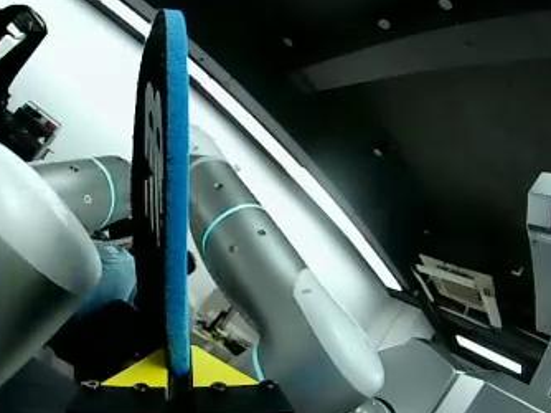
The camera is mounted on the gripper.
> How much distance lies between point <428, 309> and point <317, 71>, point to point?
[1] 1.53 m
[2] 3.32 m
2
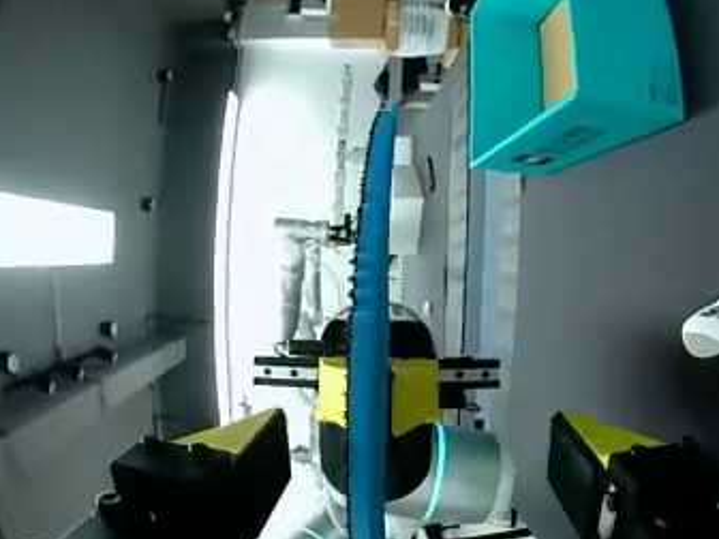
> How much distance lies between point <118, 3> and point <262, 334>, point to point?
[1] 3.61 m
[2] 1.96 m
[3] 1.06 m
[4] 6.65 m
1
